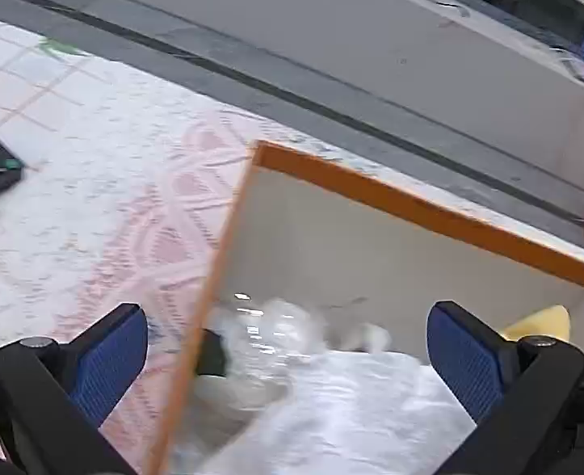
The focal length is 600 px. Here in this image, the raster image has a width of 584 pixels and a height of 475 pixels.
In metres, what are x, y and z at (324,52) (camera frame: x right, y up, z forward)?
(0.092, 0.522, 1.656)

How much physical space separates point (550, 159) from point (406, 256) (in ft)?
5.33

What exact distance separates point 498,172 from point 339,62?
1.813 feet

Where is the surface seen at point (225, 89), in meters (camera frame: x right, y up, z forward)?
(-0.161, 0.358, 1.432)

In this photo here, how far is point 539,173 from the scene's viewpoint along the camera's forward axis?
1.75m

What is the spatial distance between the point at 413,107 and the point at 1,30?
4.548ft

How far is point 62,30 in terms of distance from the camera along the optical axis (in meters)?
1.36

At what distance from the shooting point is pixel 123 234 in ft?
1.24

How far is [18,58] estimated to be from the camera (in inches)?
18.87

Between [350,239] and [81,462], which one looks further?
[350,239]

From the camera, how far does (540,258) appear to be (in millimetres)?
323

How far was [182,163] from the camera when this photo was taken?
456mm

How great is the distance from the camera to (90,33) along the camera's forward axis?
4.607 feet

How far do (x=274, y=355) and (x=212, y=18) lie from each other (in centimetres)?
153.9

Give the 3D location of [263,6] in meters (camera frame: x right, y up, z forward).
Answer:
(-0.079, 0.640, 1.600)

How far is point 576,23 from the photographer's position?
1729 millimetres

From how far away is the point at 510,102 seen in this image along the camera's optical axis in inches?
65.54

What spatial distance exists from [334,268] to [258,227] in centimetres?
4.9

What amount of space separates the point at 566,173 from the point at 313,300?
1.68 meters
